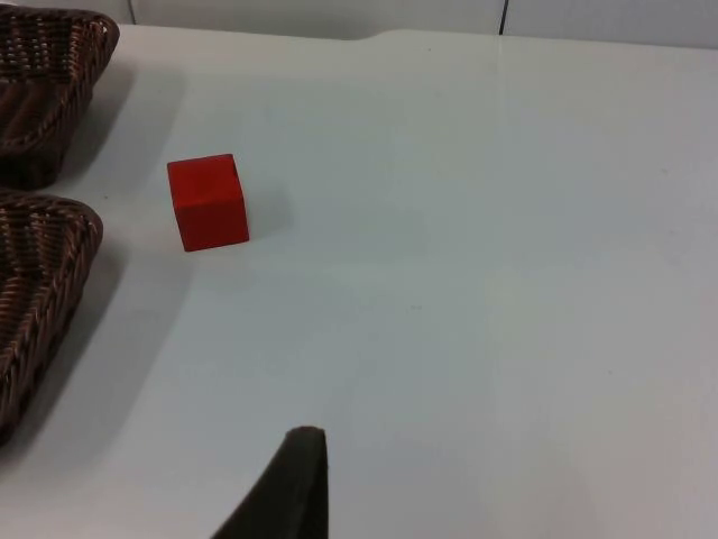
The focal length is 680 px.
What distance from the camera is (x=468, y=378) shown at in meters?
0.447

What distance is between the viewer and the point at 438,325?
0.475 meters

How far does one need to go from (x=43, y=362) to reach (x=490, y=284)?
30.3 centimetres

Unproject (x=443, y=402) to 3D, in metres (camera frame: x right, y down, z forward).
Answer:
(0.055, 0.072, 0.435)

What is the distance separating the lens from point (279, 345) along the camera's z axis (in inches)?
18.21

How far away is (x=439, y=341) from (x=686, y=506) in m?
0.174

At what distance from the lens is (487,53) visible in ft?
2.294

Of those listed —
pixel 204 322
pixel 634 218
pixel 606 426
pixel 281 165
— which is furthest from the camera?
pixel 281 165

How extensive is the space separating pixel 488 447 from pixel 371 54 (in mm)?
440

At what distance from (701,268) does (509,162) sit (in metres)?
0.174

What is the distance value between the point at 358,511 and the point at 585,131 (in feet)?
1.332

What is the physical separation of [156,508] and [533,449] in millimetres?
223

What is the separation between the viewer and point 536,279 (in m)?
0.504

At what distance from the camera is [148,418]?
42.6cm

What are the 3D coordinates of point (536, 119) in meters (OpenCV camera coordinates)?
(0.164, -0.155, 0.629)

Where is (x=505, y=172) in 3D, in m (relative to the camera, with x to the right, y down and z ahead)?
(0.125, -0.099, 0.581)

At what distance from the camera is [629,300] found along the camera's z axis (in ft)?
1.615

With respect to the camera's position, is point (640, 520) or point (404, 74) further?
point (404, 74)

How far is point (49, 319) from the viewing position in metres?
0.400

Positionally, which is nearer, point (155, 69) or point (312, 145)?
point (312, 145)

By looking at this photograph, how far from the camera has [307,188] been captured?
565mm

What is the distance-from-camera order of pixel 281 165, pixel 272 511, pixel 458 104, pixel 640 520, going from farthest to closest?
pixel 458 104 → pixel 281 165 → pixel 640 520 → pixel 272 511

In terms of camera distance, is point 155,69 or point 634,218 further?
point 155,69
